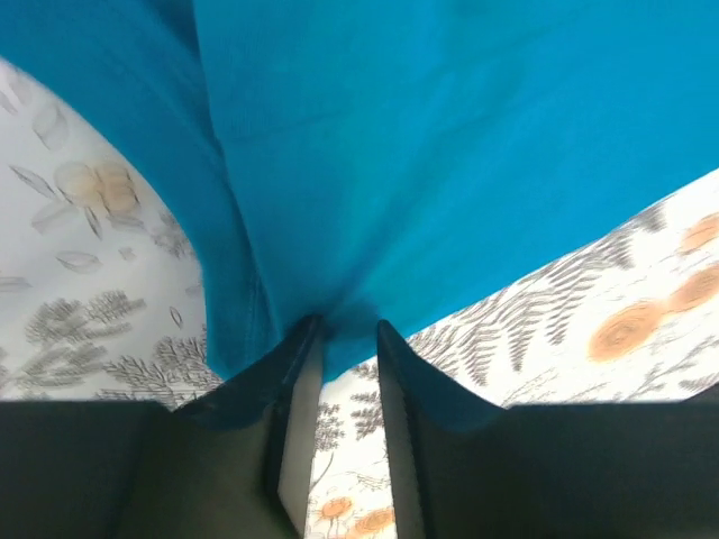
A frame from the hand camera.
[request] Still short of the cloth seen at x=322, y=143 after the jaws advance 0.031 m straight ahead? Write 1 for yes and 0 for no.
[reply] 0
